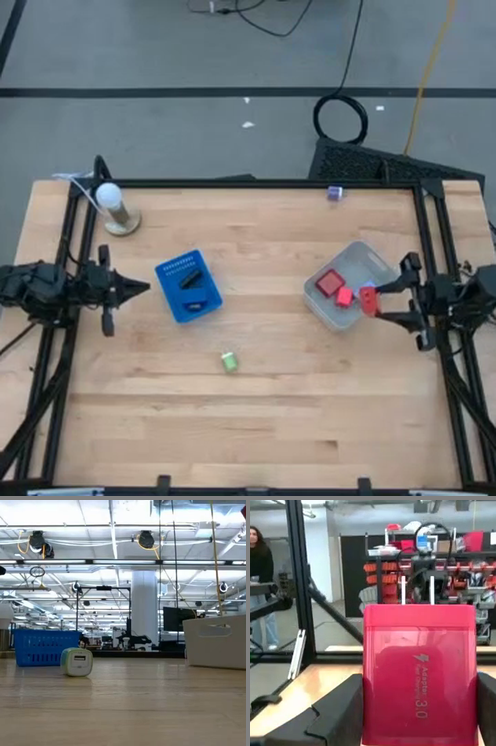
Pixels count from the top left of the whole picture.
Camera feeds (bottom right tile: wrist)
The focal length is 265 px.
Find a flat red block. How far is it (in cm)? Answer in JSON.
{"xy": [419, 675], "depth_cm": 9.7}
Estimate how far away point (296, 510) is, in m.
0.694
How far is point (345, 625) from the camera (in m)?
0.794
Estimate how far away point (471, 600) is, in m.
2.209
